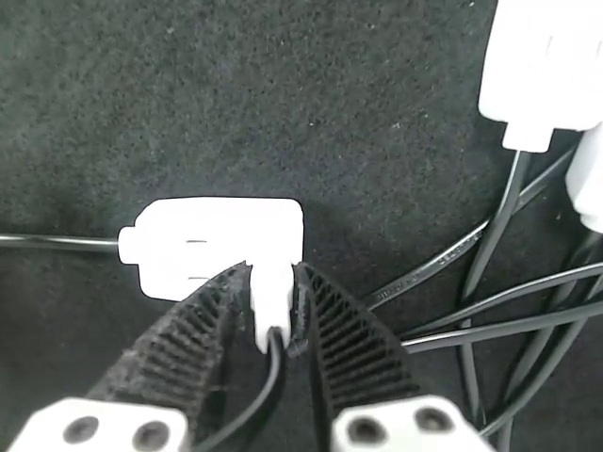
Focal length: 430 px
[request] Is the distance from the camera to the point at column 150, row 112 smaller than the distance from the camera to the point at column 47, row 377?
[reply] Yes.
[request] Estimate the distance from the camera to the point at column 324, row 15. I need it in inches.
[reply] 4.7 inches.
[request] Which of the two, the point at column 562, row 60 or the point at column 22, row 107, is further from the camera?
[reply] The point at column 22, row 107.
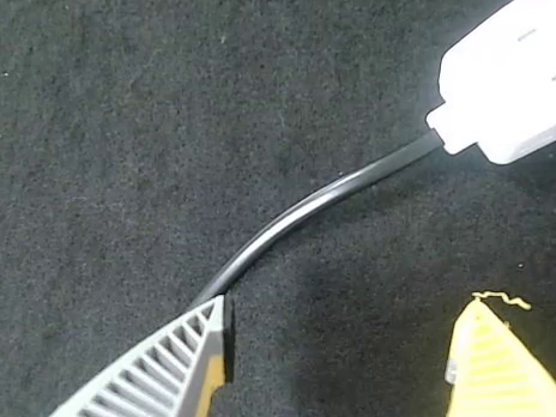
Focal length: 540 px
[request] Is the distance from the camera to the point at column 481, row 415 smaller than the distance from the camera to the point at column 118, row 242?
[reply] Yes.
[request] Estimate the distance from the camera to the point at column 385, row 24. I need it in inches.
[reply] 6.0 inches.
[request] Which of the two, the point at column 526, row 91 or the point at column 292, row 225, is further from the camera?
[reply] The point at column 292, row 225.
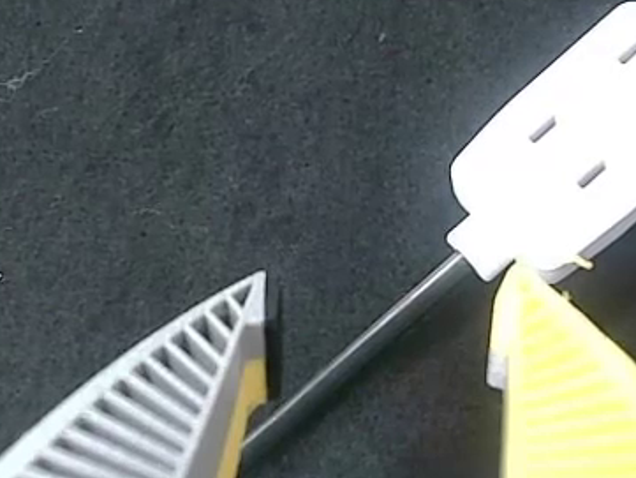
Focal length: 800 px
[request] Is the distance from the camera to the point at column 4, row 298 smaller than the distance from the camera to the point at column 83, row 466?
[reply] No.
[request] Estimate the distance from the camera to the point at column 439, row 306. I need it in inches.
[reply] 6.3 inches.
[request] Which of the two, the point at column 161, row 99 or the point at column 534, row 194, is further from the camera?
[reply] The point at column 161, row 99.
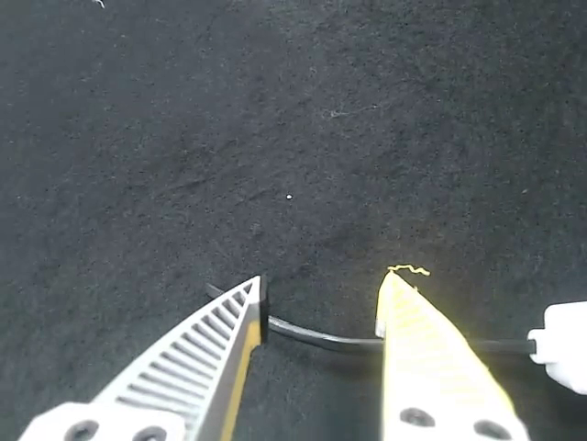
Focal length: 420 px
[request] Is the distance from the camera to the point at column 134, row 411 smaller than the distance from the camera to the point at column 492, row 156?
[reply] Yes.
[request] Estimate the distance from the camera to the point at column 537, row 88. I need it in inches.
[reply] 8.0 inches.
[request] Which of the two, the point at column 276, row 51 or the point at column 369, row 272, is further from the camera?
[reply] The point at column 276, row 51.
